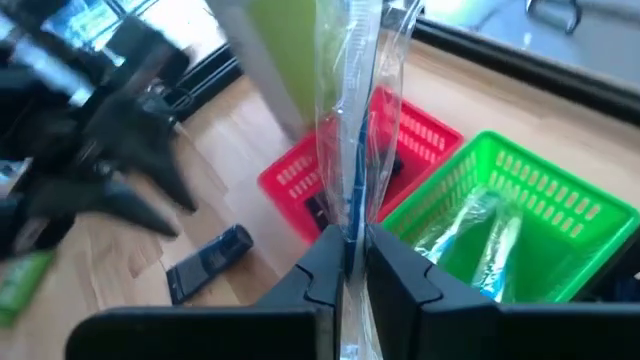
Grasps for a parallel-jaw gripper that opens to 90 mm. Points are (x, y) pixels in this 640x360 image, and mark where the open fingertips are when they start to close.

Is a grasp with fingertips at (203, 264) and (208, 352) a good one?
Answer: No

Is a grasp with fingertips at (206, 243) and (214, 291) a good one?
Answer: Yes

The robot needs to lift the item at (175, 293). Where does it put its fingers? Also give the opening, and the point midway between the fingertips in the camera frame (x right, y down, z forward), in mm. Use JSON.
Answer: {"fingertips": [[211, 230], [214, 306]], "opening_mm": 82, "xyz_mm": [-115, 86, 326]}

